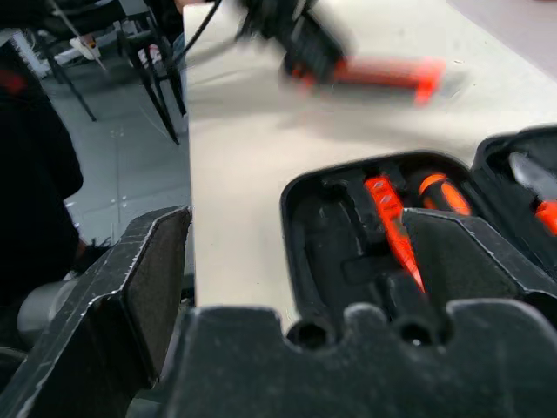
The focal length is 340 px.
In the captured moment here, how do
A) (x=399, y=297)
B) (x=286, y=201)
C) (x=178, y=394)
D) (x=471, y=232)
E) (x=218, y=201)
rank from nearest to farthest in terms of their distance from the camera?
(x=178, y=394)
(x=471, y=232)
(x=399, y=297)
(x=286, y=201)
(x=218, y=201)

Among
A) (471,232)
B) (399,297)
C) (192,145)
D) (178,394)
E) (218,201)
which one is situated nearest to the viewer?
(178,394)

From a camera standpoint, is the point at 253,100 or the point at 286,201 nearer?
the point at 286,201

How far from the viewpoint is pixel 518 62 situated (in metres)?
0.37

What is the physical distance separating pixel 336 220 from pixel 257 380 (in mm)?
209

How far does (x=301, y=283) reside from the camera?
7.90 inches

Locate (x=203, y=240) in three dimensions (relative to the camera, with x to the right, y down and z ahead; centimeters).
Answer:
(-5.3, 2.4, 25.4)

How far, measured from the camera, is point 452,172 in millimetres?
246

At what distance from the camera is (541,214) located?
0.21m

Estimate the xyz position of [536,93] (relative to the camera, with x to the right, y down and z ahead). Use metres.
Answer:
(0.249, -0.109, 0.327)

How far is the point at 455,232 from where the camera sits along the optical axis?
0.246ft

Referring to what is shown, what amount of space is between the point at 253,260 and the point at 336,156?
12.1 cm

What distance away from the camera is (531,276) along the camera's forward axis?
0.06m

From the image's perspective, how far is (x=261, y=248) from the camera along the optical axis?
0.801 ft

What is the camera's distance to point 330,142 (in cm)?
30.9

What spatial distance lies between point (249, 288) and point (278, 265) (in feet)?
0.08

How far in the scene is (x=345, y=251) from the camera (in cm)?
23.0

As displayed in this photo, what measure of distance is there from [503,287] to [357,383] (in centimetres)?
3.8

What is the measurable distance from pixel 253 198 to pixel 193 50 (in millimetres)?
289

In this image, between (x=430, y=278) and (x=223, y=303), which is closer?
(x=430, y=278)

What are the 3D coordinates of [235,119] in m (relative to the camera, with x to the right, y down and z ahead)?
(-0.040, -0.089, 0.349)

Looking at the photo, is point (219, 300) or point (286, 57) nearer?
point (219, 300)

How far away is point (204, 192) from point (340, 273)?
13.2 cm
